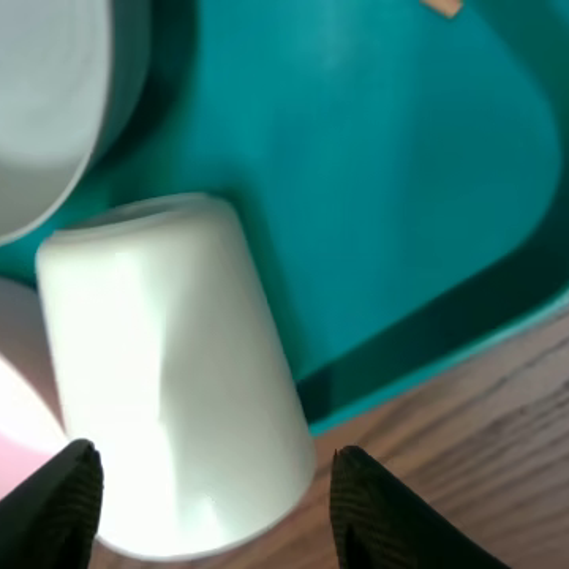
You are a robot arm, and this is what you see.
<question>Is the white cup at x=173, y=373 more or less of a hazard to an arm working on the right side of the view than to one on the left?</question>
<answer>less</answer>
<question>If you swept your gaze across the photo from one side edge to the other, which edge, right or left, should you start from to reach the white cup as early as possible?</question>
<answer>left</answer>
